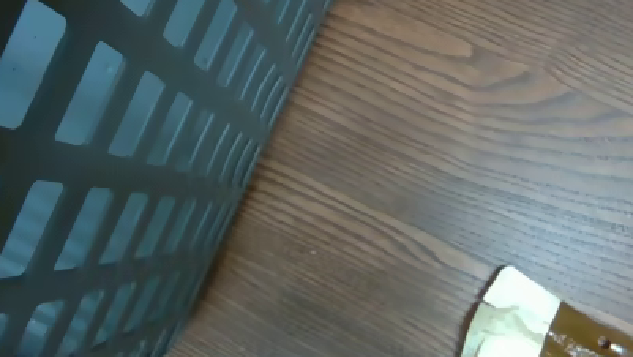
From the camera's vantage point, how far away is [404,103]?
0.34 meters

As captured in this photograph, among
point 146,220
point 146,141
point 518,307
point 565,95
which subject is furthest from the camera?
point 565,95

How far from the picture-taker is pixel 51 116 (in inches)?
5.36

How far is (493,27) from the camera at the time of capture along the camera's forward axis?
1.084 ft

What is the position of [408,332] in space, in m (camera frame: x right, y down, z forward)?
(0.058, 0.098, 0.317)

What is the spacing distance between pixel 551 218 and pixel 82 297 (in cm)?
25.9

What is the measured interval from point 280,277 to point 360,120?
11.5cm

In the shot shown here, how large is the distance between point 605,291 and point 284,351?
0.21m

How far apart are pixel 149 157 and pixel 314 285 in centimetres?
16.9

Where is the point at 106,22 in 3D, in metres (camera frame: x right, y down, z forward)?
(-0.052, -0.039, 0.141)

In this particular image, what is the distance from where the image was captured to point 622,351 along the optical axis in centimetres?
28.1

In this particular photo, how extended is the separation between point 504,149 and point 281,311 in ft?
0.59

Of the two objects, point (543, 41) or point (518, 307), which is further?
point (543, 41)

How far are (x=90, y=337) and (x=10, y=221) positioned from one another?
86 millimetres

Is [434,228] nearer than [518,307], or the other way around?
[518,307]

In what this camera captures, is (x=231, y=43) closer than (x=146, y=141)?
No

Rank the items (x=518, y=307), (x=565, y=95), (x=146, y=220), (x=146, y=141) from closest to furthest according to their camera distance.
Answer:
1. (x=146, y=141)
2. (x=146, y=220)
3. (x=518, y=307)
4. (x=565, y=95)

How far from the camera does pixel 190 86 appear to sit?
0.20 m

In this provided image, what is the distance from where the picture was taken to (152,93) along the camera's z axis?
17.7cm

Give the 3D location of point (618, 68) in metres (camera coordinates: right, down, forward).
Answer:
(0.193, -0.071, 0.311)

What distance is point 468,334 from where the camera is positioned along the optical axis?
30.0 cm

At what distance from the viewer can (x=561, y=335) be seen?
0.29 m

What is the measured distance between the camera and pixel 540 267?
305 millimetres
